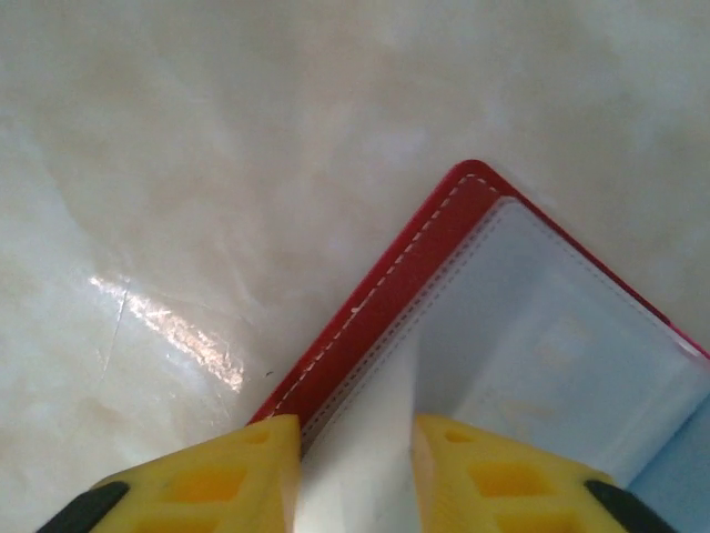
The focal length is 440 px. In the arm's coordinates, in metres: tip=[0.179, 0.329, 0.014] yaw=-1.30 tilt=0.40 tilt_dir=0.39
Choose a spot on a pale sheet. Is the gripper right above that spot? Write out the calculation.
Pale sheet: pixel (358, 389)
Where the gripper would land: (358, 429)
Gap right in the picture ≈ 0.000 m
Gap up in the picture ≈ 0.008 m
Picture right, in the arm's axes = (cos(yaw), sin(yaw)) = (cos(-1.30), sin(-1.30)) = (0.267, -0.964)
Picture up, in the arm's axes = (-sin(yaw), cos(yaw)) = (0.964, 0.267)
Move = gap right · picture right + gap up · picture up = 0.000 · (0.267, -0.964) + 0.008 · (0.964, 0.267) = (0.008, 0.002) m
Goal = tip + move = (0.179, 0.329) + (0.008, 0.002) = (0.187, 0.331) m
Length of the move = √(0.008² + 0.002²) = 0.008 m
Lined up (within 0.02 m)? 0.008 < 0.02, so yes
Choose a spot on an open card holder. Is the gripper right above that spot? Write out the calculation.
Open card holder: pixel (376, 289)
Where the gripper would land: (358, 429)
Gap right in the picture ≈ 0.004 m
Gap up in the picture ≈ 0.031 m
Picture right, in the arm's axes = (cos(yaw), sin(yaw)) = (cos(-1.30), sin(-1.30)) = (0.267, -0.964)
Picture up, in the arm's axes = (-sin(yaw), cos(yaw)) = (0.964, 0.267)
Move = gap right · picture right + gap up · picture up = 0.004 · (0.267, -0.964) + 0.031 · (0.964, 0.267) = (0.031, 0.004) m
Goal = tip + move = (0.179, 0.329) + (0.031, 0.004) = (0.210, 0.333) m
Length of the move = √(0.031² + 0.004²) = 0.031 m
Lined up (within 0.02 m)? 0.031 ≥ 0.02, so no
